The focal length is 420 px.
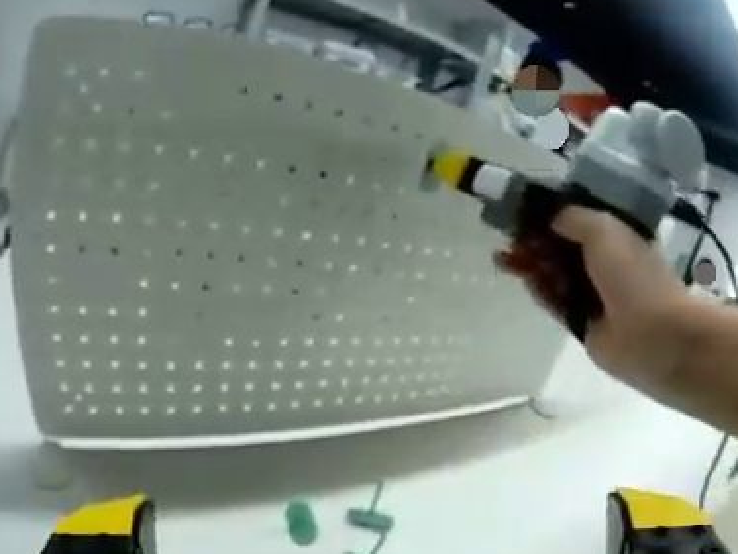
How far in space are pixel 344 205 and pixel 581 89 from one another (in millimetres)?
4544

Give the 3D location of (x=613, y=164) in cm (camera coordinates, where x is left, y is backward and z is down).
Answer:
(-13.6, -20.0, -6.6)

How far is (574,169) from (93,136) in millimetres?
311

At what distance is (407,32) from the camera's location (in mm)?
2281

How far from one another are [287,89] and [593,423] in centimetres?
68.6

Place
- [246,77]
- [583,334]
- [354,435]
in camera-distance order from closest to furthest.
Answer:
[583,334], [246,77], [354,435]

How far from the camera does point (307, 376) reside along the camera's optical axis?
1.329 feet

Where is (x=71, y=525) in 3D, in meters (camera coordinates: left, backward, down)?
(0.076, -0.071, 0.060)

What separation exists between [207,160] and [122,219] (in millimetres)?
76

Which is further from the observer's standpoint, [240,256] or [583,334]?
[240,256]

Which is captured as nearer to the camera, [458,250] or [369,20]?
[458,250]

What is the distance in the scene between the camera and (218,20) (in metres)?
2.185

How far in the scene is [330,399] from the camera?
1.420ft

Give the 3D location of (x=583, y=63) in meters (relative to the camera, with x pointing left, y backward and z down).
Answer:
(-2.200, -3.522, -2.258)

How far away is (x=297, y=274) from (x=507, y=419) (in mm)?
413

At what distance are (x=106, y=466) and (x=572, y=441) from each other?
2.047 feet

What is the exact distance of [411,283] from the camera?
0.415m

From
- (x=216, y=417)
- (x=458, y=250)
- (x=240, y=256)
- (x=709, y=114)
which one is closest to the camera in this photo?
(x=240, y=256)

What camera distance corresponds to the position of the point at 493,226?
0.272m

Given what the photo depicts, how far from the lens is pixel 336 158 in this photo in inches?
12.74

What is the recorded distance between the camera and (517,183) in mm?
242

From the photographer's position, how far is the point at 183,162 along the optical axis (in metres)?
0.270

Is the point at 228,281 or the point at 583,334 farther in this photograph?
the point at 228,281
